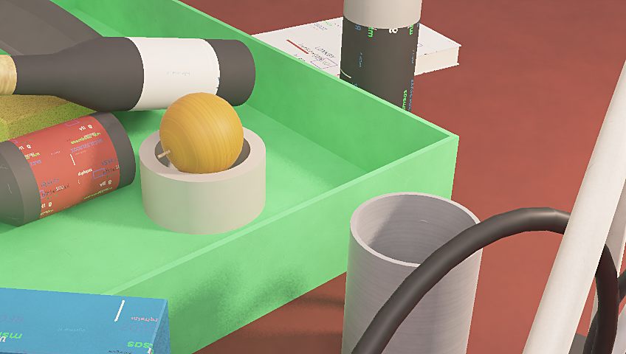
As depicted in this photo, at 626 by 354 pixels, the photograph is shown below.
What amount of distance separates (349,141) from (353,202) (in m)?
0.16

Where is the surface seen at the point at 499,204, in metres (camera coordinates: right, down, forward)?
(0.157, 0.023, 0.756)

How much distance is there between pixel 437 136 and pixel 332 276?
14.3cm

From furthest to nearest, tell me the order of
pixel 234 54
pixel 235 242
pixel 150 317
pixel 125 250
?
pixel 234 54, pixel 125 250, pixel 235 242, pixel 150 317

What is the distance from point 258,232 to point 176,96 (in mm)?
204

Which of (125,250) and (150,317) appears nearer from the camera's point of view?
(150,317)

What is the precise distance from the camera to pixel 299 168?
2.592ft

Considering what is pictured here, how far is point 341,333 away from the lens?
0.61m

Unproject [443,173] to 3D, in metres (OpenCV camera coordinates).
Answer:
(0.102, -0.003, 0.705)

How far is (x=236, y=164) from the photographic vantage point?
0.76 meters

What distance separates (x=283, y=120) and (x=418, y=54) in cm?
19.6

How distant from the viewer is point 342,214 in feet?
2.09

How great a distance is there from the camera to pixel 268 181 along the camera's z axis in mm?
769

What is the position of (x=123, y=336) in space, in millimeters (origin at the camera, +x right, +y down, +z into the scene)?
(-71, 60, 336)

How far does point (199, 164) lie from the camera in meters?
0.67

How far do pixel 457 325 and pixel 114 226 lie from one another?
11.97 inches

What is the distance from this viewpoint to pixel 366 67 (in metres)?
0.79

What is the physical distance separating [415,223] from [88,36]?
0.52m

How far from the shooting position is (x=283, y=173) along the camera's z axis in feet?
2.56

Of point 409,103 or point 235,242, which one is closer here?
point 235,242

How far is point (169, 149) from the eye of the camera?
0.68 metres

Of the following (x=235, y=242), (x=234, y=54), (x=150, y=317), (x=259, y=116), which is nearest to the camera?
(x=150, y=317)
